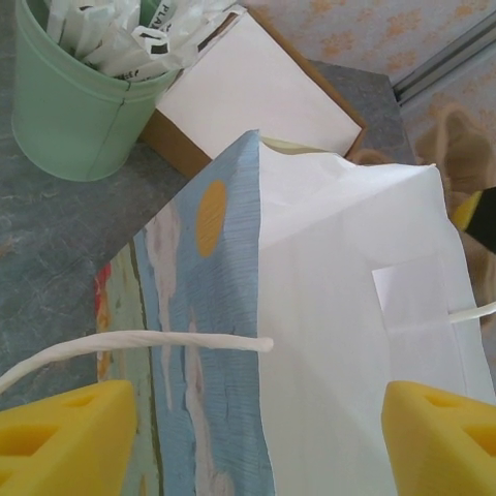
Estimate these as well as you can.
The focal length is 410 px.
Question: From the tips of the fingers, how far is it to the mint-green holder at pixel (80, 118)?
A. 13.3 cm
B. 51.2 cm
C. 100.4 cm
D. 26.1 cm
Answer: D

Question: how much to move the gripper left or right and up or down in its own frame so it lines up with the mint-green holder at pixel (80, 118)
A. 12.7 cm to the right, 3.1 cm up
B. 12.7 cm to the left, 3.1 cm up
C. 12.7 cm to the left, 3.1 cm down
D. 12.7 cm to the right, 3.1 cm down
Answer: B

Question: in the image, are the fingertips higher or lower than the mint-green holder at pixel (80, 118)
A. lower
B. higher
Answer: A

